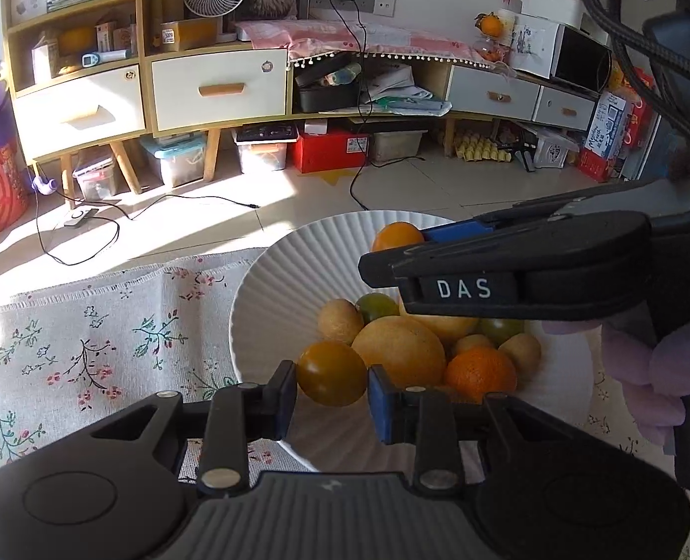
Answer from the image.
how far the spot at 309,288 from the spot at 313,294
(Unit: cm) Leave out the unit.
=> 0.5
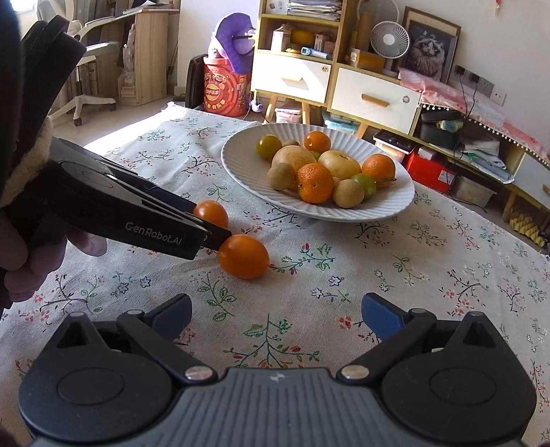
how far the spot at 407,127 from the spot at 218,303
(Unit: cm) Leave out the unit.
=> 109.7
